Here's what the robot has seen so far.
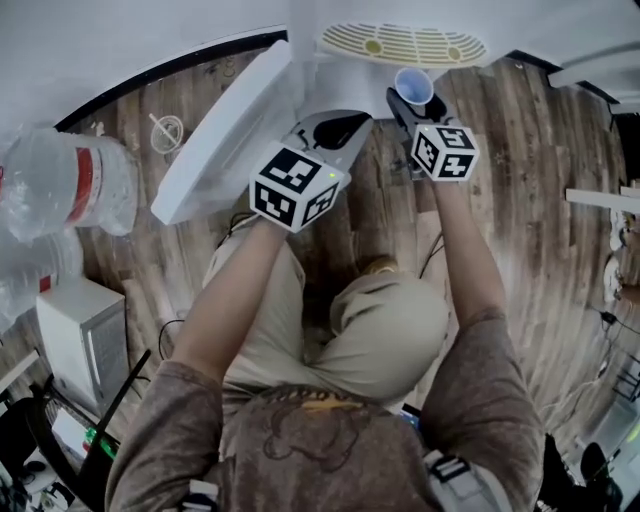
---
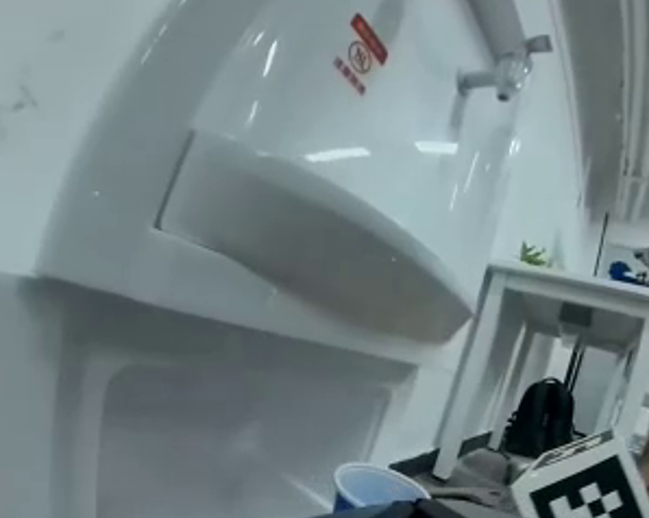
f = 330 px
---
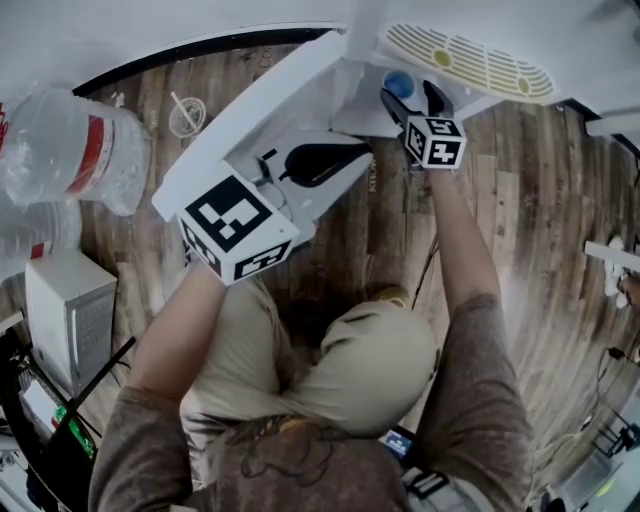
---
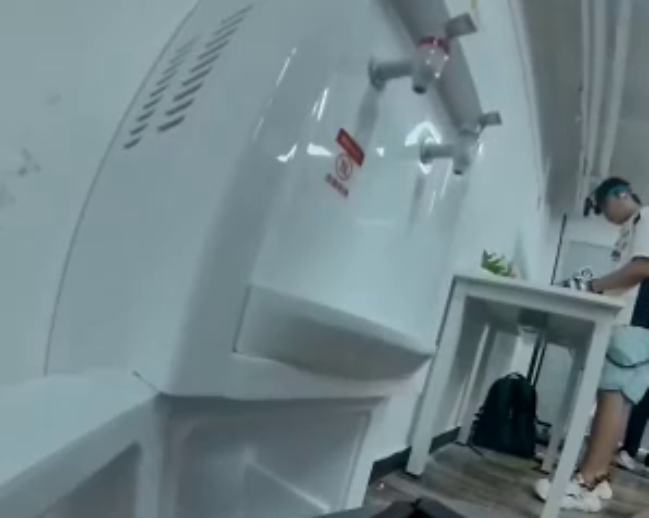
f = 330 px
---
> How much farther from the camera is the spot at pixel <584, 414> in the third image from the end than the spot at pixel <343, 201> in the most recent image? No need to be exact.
200 cm
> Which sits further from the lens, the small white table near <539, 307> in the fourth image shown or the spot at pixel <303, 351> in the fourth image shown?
the small white table near <539, 307> in the fourth image shown
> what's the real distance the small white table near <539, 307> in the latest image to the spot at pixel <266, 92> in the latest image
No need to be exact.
about 107 cm
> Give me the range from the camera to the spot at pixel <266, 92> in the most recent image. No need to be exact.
about 16 cm
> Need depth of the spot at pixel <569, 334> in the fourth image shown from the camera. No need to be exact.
about 106 cm
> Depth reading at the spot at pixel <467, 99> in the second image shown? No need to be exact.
about 29 cm
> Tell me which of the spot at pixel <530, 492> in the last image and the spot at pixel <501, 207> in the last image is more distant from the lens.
the spot at pixel <501, 207> in the last image
